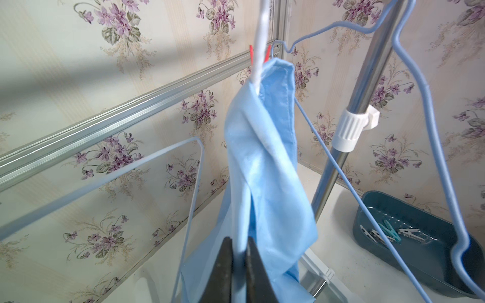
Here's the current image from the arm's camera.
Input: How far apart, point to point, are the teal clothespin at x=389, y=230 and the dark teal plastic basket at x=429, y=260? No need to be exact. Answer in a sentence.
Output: The distance separating the teal clothespin at x=389, y=230 and the dark teal plastic basket at x=429, y=260 is roughly 9 centimeters.
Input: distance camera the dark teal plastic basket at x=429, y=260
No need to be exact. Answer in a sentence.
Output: The distance from the camera to the dark teal plastic basket at x=429, y=260 is 43 centimeters.
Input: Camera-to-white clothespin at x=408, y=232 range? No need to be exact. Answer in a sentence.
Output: From the viewpoint of this photo, the white clothespin at x=408, y=232 is 47 centimeters away.
